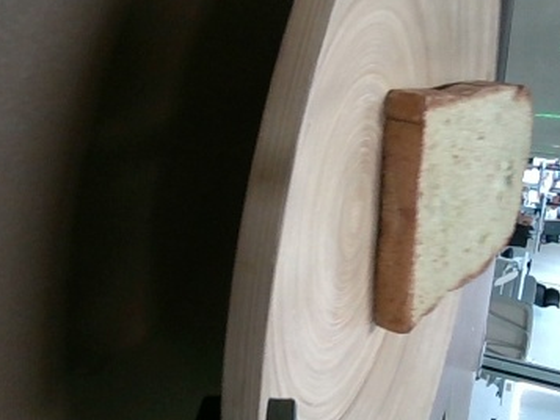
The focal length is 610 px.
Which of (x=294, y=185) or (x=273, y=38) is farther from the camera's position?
(x=273, y=38)

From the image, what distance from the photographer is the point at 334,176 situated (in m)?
0.189

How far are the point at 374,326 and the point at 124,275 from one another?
0.136m

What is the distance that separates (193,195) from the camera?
15.6 centimetres

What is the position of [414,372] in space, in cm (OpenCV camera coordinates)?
(6.8, 8.2, 30.6)

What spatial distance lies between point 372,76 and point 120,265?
4.34 inches

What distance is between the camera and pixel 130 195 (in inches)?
5.26

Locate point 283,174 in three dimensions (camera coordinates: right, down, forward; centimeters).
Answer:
(0.1, -0.6, 11.1)

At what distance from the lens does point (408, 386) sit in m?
0.298

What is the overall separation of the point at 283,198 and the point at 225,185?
63mm

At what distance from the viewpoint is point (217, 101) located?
0.526 ft

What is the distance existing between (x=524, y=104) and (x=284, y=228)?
223 millimetres

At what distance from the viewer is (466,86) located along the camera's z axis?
26.1 cm

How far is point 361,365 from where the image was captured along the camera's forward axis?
0.236 m

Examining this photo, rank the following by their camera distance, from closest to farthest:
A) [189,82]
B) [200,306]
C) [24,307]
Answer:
1. [24,307]
2. [189,82]
3. [200,306]

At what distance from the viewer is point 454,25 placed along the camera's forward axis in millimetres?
255

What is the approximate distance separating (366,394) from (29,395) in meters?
0.160

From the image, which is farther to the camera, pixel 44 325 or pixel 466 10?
pixel 466 10

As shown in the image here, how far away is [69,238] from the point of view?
0.389 feet

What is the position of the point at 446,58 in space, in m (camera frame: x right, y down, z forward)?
(0.072, -0.065, 0.259)

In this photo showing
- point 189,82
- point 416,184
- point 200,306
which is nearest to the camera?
point 189,82

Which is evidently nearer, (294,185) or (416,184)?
(294,185)

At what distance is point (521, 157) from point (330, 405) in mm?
169
